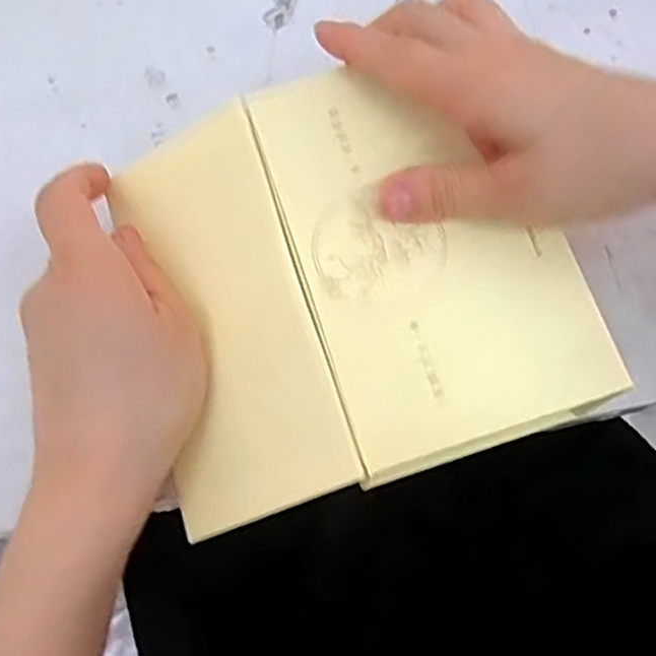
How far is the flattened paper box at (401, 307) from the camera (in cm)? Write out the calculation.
Edge pixels: (175, 486), (618, 347)
Actual size: about 17.6 cm
Size in pixels = sqrt((618 - 175)^2 + (486 - 347)^2) = 464 px
Focal length: about 710 px
Distance from the camera = focal length * actual size / size in pixels = 710 * 17.6 / 464 = 26.9 cm
